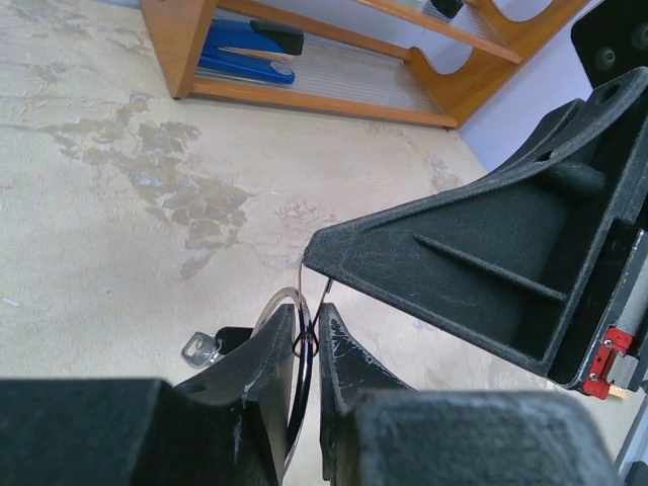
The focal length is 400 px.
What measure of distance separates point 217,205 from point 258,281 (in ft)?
0.272

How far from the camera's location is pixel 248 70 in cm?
46.3

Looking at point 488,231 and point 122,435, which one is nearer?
point 122,435

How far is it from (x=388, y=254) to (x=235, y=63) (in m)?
0.410

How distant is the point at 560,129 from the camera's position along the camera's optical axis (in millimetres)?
143

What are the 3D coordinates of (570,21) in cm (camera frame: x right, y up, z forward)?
(36.2, 33.6, 58.3)

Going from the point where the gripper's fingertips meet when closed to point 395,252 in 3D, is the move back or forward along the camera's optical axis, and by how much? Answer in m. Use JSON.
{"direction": "back", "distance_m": 0.022}

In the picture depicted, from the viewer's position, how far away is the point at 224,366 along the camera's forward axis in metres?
0.088

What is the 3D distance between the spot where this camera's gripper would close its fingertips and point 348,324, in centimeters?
22.9

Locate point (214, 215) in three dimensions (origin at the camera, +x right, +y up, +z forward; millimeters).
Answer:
(-104, 28, 356)

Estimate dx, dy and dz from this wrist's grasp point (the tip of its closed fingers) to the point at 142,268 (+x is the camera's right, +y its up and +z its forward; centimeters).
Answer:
(-13.4, 0.8, 14.9)

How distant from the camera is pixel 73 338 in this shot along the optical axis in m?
0.251

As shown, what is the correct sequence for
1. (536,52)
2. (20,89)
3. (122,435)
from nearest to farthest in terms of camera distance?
(122,435)
(20,89)
(536,52)

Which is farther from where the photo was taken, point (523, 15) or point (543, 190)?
point (523, 15)

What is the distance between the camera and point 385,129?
1.945 feet

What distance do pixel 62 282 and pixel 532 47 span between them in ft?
2.149

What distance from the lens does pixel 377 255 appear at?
0.126 metres

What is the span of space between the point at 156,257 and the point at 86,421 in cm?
30.0

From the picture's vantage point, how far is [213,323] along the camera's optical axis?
0.998 feet

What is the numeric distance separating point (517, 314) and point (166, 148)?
340 millimetres

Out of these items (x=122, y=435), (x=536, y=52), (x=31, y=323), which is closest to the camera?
(x=122, y=435)

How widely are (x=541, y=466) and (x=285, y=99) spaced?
1.592 ft

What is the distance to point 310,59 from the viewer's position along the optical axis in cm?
58.1

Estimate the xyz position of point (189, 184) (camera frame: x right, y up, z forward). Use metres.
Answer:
(-0.127, 0.056, 0.359)

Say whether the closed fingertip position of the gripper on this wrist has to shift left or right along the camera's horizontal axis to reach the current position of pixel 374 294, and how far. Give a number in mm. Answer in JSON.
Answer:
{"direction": "right", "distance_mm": 22}

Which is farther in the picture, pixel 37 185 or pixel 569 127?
pixel 37 185

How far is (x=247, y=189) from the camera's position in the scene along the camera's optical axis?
392 millimetres
